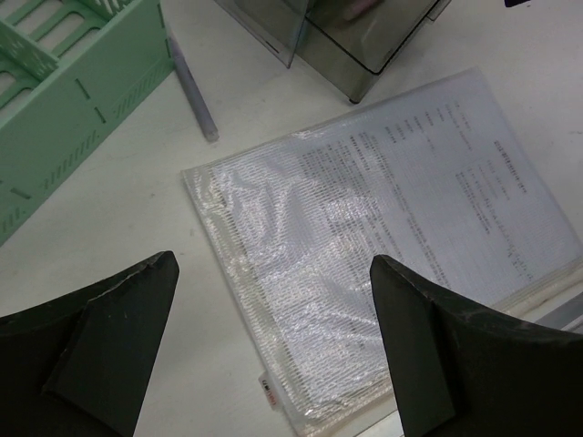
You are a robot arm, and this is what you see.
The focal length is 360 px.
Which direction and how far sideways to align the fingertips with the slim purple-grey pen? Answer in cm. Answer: Left 6.3 centimetres.
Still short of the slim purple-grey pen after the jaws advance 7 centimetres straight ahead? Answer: Yes.
